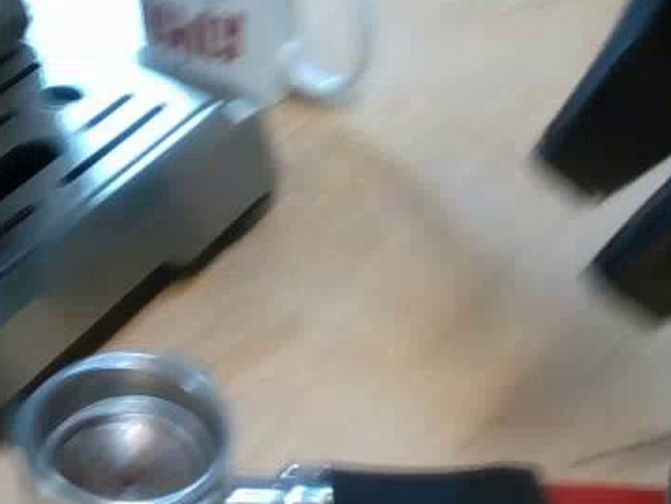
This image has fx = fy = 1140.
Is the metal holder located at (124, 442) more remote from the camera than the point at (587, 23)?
No.
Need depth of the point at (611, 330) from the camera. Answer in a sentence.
The range from the camera to the point at (611, 330) is 0.444 metres.
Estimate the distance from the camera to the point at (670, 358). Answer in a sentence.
The scene depth at the point at (670, 358) is 0.433 metres.
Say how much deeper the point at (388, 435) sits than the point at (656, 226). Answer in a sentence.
The distance from the camera to the point at (388, 435) exceeds that to the point at (656, 226) by 0.150 metres.
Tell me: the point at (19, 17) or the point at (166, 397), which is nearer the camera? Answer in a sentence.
Looking at the point at (19, 17) and the point at (166, 397), the camera sits closer to the point at (166, 397).
